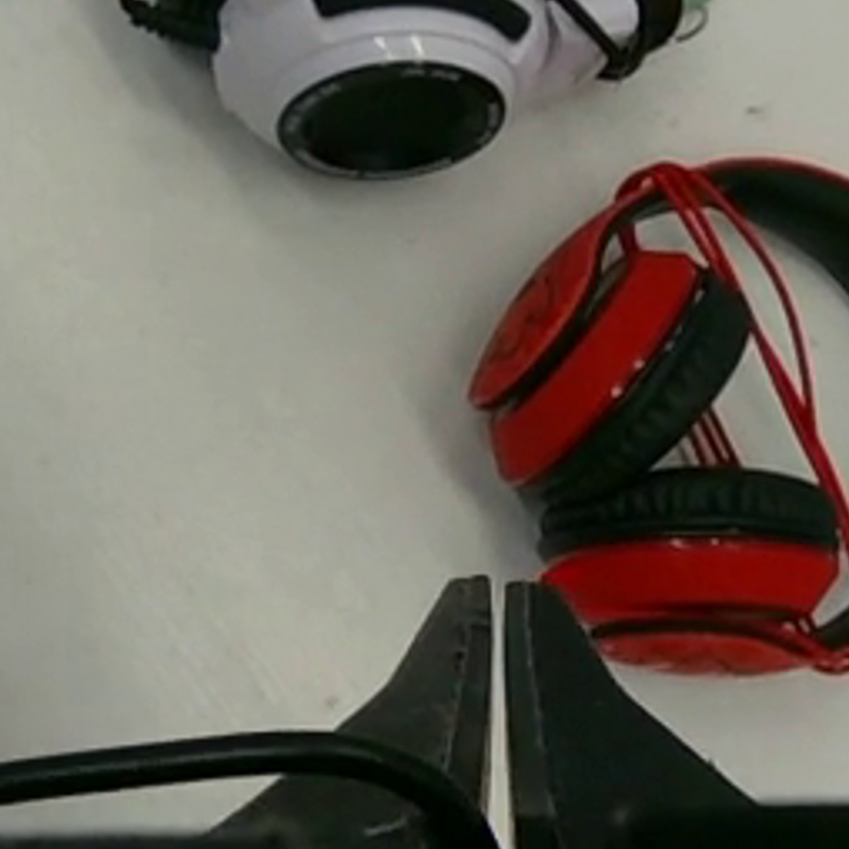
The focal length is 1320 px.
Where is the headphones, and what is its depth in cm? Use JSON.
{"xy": [700, 569], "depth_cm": 35.4}
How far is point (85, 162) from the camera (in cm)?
39.9
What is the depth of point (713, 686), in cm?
43.5
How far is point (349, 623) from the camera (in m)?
0.401
